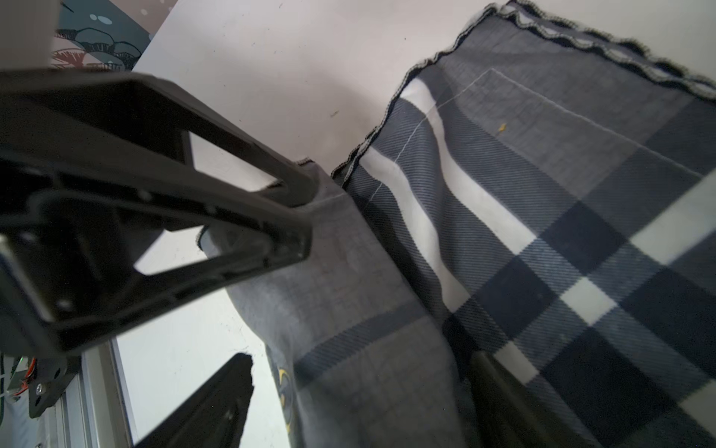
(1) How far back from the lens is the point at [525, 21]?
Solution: around 5.8 inches
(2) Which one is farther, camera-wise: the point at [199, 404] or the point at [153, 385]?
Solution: the point at [153, 385]
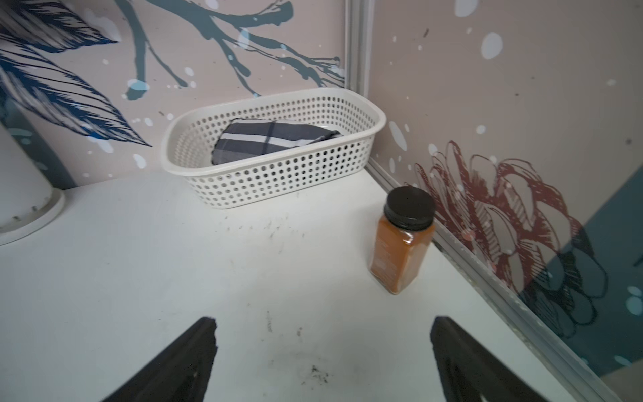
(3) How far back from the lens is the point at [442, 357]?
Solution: around 3.4 inches
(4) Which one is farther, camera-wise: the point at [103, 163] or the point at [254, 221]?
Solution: the point at [103, 163]
